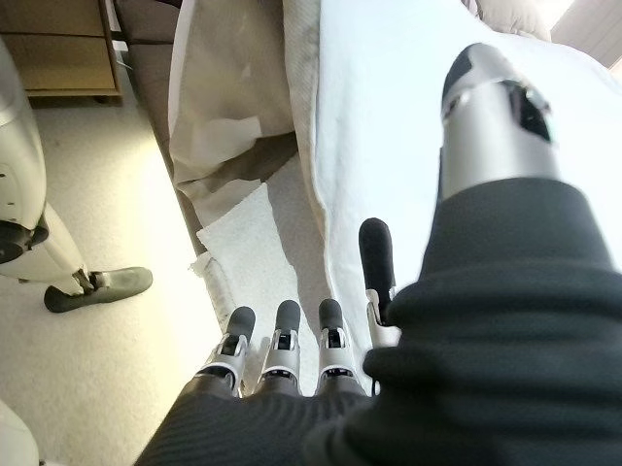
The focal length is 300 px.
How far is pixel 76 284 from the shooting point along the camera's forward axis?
54.8cm

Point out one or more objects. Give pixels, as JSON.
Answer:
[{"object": "hanging cloth", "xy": [236, 80]}]

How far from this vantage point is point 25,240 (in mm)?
384

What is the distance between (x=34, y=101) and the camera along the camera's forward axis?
34.22 inches

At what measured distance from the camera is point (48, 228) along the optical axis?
414 mm

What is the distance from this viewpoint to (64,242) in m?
0.462

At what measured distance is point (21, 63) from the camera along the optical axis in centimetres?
75.3
